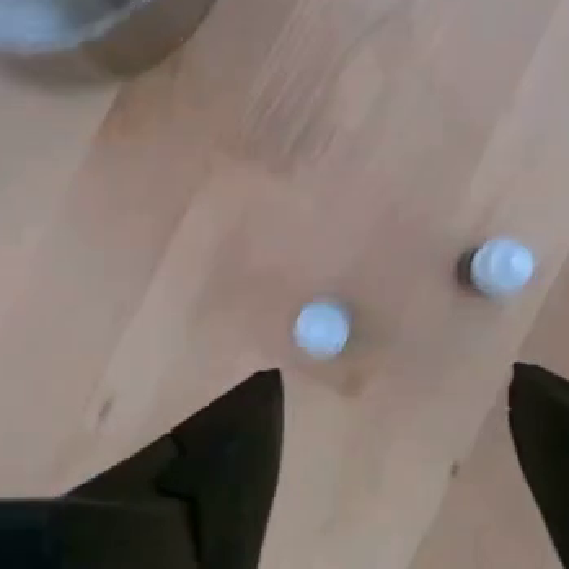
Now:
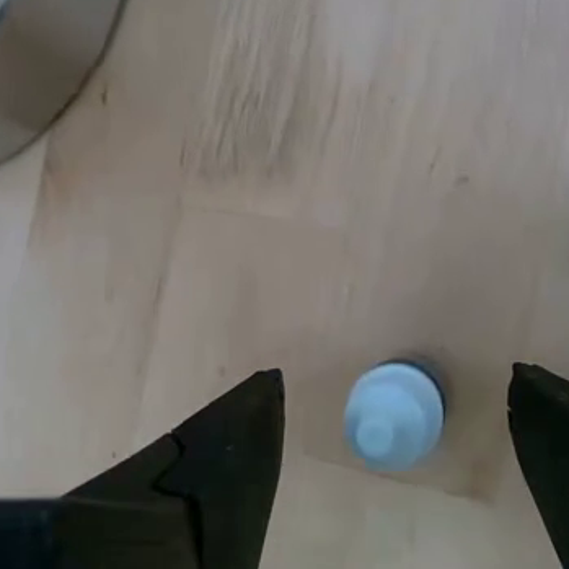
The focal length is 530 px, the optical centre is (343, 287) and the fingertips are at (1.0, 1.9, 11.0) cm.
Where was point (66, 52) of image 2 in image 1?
[158, 39]
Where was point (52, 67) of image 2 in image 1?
[146, 46]
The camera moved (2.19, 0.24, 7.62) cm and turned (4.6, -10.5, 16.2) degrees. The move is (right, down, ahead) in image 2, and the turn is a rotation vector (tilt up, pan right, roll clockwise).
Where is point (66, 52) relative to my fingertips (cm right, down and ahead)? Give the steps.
In image 1: (158, 39)
Lens distortion: small
Without the rotation = (158, 39) rotated by (-4.6, 10.5, -16.2) degrees = (214, 143)
Shift in x = 214 - 66 = 148 px
Pixels from centre = 214 - 343 = -129 px
Depth = (focal length * move right - pixels from centre * move ahead) / shift = (530 * 2.19 - (-129) * 7.62) / 148 = (1160.7 - (-982.98)) / 148 = 2143.68 / 148 = 14.5 cm
Right of the camera = (x - centre x) * depth / focal length = (66 - 343) * 14.5 / 530 = -7.6 cm
Down from the camera = (y - centre y) * depth / focal length = (52 - 287) * 14.5 / 530 = -6.4 cm
From the fingertips = (right, down, depth) - fingertips = (-7.6, -6.4, 14.5) - (1.0, 1.9, 11.0) = (-8.6, -8.3, 3.5) cm
Between the fingers? no
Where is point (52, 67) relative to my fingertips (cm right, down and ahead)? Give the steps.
In image 1: (146, 46)
Lens distortion: small
Without the rotation = (146, 46) rotated by (-4.6, 10.5, -16.2) degrees = (206, 153)
Shift in x = 206 - 52 = 154 px
Pixels from centre = 206 - 343 = -137 px
Depth = (focal length * move right - pixels from centre * move ahead) / shift = (530 * 2.19 - (-137) * 7.62) / 154 = (1160.7 - (-1043.94)) / 154 = 2204.64 / 154 = 14.3 cm
Right of the camera = (x - centre x) * depth / focal length = (52 - 343) * 14.3 / 530 = -7.9 cm
Down from the camera = (y - centre y) * depth / focal length = (67 - 287) * 14.3 / 530 = -5.9 cm
From the fingertips = (right, down, depth) - fingertips = (-7.9, -5.9, 14.3) - (1.0, 1.9, 11.0) = (-8.9, -7.8, 3.3) cm
Between the fingers? no
